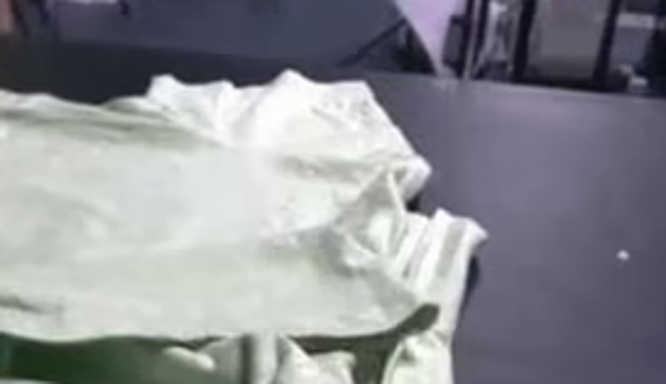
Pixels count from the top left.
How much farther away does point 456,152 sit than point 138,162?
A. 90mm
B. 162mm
A
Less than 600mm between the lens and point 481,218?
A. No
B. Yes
B
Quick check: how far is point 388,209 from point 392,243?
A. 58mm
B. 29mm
B
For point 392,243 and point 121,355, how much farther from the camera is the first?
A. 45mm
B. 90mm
B
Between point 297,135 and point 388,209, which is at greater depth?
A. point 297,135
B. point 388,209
A
